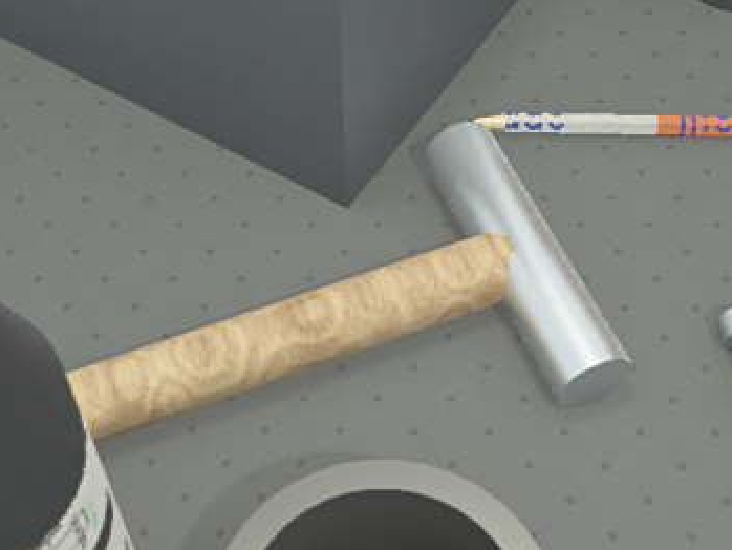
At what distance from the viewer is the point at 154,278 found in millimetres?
476

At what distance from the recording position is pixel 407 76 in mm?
487

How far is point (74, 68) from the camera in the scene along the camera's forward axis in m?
0.533

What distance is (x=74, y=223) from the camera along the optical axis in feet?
1.611

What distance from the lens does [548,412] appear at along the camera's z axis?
442mm
